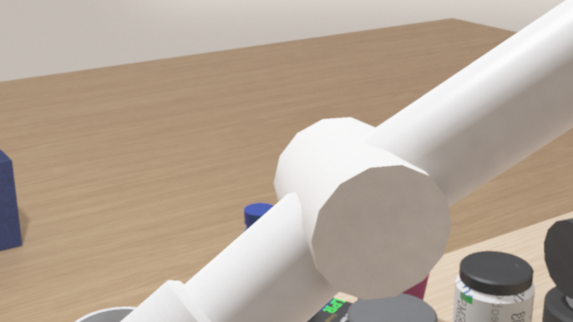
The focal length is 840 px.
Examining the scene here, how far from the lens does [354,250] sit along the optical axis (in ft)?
0.977

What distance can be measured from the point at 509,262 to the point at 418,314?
0.516 ft

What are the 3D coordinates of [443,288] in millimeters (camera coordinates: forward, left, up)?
(1017, -189, -153)

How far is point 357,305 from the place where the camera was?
0.733m

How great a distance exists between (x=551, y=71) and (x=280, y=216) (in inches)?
4.28

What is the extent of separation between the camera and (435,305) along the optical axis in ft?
3.209

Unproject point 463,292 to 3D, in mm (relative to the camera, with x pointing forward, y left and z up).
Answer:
(814, -170, -127)

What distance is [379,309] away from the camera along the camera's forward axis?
0.727 m

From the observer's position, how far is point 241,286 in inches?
11.74

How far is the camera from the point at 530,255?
1097mm

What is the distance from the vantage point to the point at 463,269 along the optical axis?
0.817m

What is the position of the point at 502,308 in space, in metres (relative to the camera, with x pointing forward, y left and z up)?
(0.795, -0.203, -0.139)

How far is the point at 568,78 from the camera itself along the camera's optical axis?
0.289 metres

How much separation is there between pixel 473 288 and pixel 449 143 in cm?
53.7

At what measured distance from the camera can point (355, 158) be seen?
299mm
